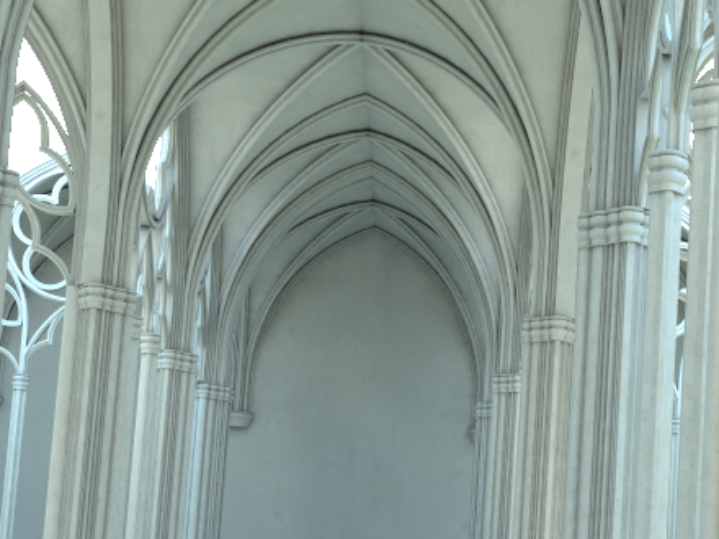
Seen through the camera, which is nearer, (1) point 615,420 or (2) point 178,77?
(1) point 615,420

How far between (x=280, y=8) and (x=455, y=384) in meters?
12.6

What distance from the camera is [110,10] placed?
47.9ft

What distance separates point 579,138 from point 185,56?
4.09 meters

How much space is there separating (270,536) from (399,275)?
18.1ft

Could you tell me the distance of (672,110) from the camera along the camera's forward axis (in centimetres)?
872

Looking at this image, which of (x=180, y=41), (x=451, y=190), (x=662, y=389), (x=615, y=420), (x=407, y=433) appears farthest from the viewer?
(x=407, y=433)

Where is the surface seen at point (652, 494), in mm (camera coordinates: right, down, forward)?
(1693, 1294, 8205)

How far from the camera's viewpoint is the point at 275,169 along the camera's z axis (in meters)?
20.8

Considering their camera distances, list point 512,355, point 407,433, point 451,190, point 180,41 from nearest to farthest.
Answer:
point 180,41 < point 512,355 < point 451,190 < point 407,433

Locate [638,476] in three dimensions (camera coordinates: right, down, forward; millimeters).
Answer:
(1624, 1203, 8305)

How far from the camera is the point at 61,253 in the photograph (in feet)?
92.1

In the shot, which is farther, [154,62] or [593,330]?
[154,62]

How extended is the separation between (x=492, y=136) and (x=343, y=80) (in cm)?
210

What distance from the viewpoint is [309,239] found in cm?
2682

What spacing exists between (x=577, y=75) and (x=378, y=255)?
44.7 ft

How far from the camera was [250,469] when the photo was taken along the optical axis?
27169mm

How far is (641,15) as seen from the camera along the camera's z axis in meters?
10.2

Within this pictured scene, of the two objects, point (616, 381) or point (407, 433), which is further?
point (407, 433)

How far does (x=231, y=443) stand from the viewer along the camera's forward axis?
2728 cm

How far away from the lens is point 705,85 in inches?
290

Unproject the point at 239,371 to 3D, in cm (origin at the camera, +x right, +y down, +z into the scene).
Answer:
(-223, 192, 2731)

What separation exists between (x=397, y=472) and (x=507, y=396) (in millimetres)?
8321
